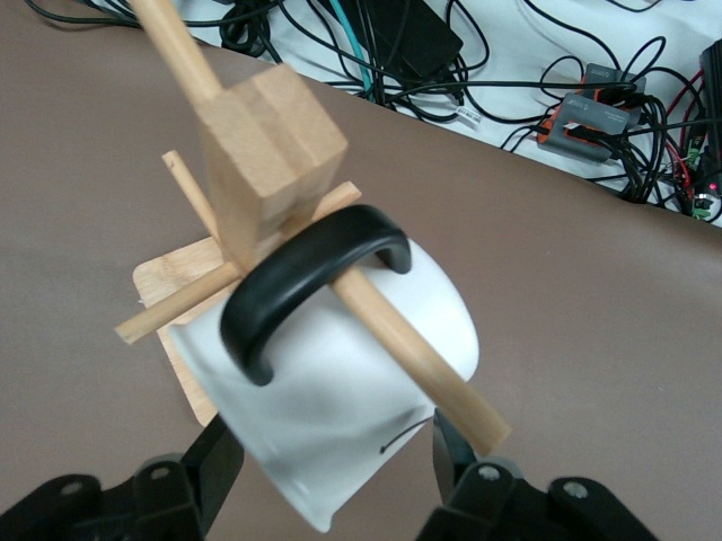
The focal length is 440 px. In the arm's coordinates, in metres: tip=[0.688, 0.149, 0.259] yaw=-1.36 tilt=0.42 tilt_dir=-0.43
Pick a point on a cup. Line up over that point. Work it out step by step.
Cup: at (337, 395)
Where the gripper would land: (337, 440)
Offset right in the image ≈ -0.007 m
Offset up in the image ≈ 0.017 m
Image right, in the arm's axes = (cos(yaw), sin(yaw)) = (cos(-1.36), sin(-1.36)) = (0.209, -0.978)
Image up, in the arm's axes = (-sin(yaw), cos(yaw)) = (0.978, 0.209)
Move = offset right × image right + offset up × image up = -0.007 × (0.209, -0.978) + 0.017 × (0.978, 0.209) = (0.015, 0.010) m
Target = tip + move = (0.688, 0.149) + (0.015, 0.010) = (0.703, 0.159) m
Distance to move = √(0.015² + 0.010²) = 0.018 m
Lined up to begin with (within 0.02 m)? 0.018 < 0.02, so yes
